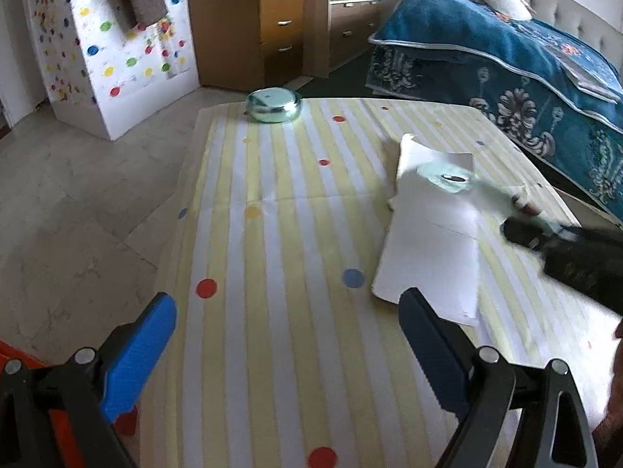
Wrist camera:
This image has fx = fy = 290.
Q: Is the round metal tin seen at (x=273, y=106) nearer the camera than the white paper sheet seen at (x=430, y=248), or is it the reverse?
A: the white paper sheet
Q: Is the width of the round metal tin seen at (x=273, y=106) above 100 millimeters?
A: no
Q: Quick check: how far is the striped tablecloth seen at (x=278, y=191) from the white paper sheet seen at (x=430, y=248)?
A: 133 millimeters
